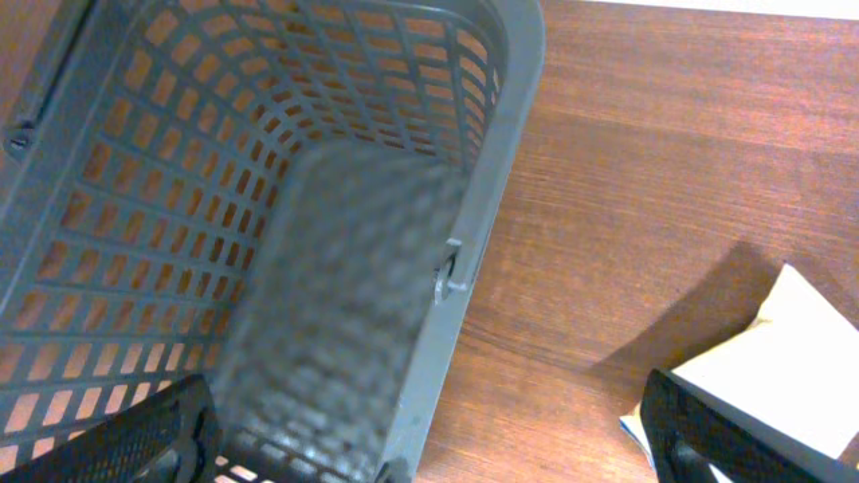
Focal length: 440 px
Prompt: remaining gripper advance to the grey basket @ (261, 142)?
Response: Roughly 15.2 in.

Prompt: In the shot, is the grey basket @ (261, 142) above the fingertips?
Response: Yes.

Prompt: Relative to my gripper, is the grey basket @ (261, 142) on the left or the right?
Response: For the grey basket @ (261, 142), it's left.

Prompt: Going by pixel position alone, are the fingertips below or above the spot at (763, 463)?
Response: In the shot, the fingertips are above the spot at (763, 463).

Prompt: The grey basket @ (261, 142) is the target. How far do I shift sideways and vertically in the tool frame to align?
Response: You'd move 7.0 in left and 1.4 in down.

